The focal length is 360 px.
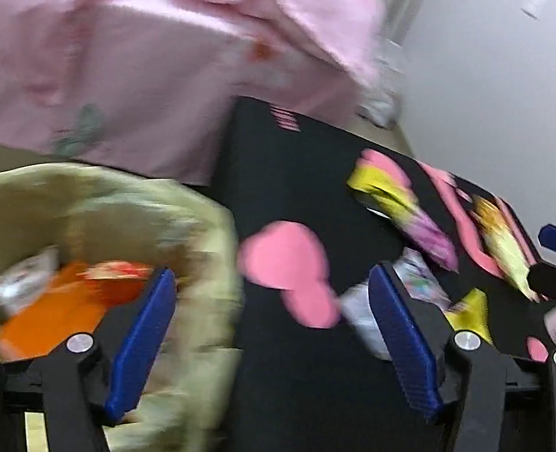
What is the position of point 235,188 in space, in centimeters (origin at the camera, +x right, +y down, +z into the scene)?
(-3.4, -3.0, 29.2)

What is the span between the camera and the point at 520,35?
97.6cm

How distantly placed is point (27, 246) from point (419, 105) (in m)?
1.78

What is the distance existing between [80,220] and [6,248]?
73 mm

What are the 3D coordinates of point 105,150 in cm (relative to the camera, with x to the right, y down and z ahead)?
(-26.4, -11.0, 50.1)

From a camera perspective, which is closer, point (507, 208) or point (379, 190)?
point (379, 190)

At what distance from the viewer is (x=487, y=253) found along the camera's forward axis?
16.12 inches

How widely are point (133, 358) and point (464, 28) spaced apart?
180.7 cm

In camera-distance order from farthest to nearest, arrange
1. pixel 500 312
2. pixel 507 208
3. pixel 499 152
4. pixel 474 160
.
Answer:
pixel 474 160, pixel 499 152, pixel 507 208, pixel 500 312

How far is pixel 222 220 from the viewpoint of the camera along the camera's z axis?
255mm

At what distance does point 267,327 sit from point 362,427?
3.41 inches

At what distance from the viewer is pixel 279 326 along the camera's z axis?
8.41 inches

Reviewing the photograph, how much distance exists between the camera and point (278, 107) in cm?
40.5

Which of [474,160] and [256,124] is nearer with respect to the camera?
[256,124]

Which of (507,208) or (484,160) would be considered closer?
(507,208)

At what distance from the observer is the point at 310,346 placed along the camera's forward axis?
0.703 feet

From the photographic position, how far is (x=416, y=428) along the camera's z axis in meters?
0.20

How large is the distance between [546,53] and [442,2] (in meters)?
0.93

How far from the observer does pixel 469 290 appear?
0.34 metres

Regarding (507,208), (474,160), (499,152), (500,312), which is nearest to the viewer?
(500,312)

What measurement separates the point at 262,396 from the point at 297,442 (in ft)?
0.11

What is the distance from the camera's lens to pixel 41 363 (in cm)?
6.3

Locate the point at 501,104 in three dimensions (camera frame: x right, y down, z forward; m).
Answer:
(0.823, -0.417, 1.085)
